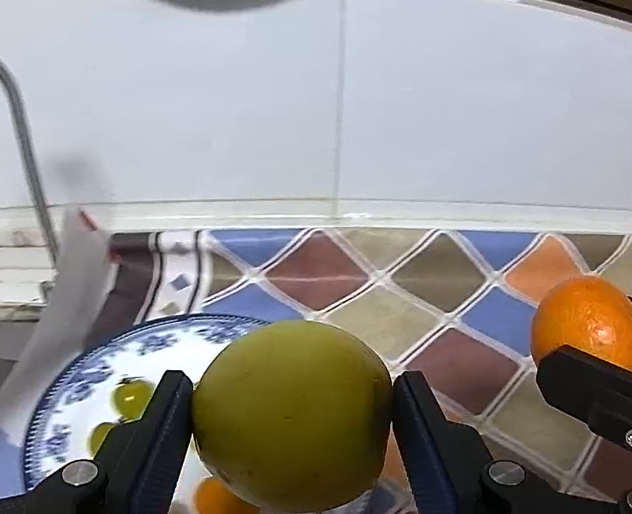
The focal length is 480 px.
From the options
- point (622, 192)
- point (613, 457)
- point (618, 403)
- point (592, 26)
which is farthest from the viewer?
point (622, 192)

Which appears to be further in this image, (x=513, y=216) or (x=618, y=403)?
(x=513, y=216)

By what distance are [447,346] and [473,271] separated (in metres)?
0.09

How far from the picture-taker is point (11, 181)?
1.267 ft

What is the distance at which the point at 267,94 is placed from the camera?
362 mm

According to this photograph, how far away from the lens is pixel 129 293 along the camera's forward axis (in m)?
0.39

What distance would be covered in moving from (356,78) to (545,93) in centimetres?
16.7

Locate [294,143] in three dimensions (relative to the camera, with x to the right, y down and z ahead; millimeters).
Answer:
(-18, -92, 387)

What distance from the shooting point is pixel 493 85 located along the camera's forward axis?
1.195 ft

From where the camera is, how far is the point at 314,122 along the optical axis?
37.8cm

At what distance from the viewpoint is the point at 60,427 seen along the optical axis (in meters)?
0.26

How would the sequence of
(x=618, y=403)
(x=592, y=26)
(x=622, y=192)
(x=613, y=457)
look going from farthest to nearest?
(x=622, y=192) → (x=592, y=26) → (x=613, y=457) → (x=618, y=403)

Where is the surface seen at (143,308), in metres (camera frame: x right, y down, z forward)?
(-0.141, 0.042, 0.375)

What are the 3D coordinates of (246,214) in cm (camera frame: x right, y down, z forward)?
(-6.0, -3.6, 41.3)

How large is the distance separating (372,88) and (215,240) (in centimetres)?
17.8

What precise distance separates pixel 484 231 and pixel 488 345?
110mm

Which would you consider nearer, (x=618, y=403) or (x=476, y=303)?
(x=618, y=403)

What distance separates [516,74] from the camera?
14.13 inches

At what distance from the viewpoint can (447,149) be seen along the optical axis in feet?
1.30

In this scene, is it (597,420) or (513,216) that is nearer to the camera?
(597,420)

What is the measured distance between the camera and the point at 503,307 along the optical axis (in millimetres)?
391

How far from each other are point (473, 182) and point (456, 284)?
9.2 cm

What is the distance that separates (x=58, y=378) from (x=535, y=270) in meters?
0.40
